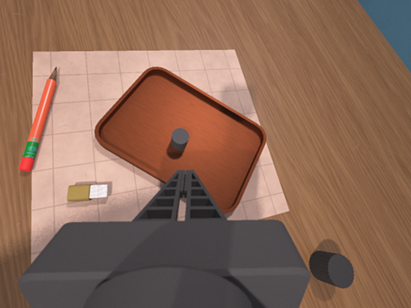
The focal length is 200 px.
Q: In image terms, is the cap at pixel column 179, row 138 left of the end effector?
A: yes
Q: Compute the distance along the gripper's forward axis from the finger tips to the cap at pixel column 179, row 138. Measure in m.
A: 0.083 m from the fingertips.
